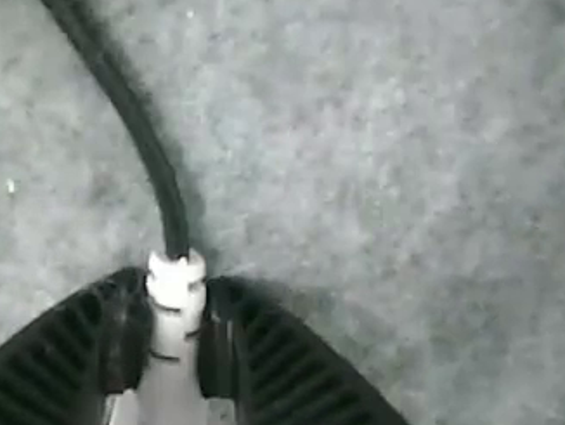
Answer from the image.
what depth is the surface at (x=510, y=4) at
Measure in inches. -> 4.1 inches
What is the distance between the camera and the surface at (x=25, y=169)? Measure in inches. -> 4.2 inches
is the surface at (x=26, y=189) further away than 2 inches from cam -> yes
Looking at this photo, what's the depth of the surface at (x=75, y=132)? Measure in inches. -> 4.1 inches
